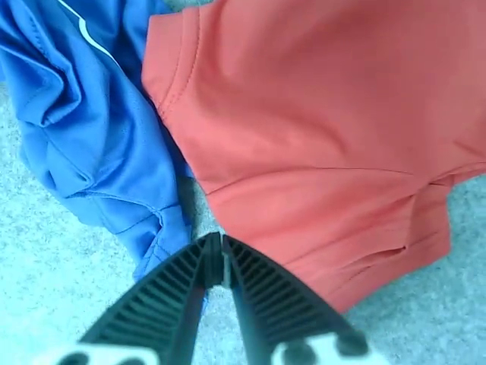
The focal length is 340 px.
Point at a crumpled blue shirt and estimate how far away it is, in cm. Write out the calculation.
Position in the image: (83, 114)
Edge pixels: (21, 146), (163, 127)
Apparent size = sqrt((163 - 21)^2 + (146 - 127)^2) = 143 px
True size ≈ 7.5 cm
Depth = focal length * true size / apparent size = 340 * 7.5 / 143 = 17.8 cm
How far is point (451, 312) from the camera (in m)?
0.245
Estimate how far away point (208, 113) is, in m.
0.193
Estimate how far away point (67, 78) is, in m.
0.160
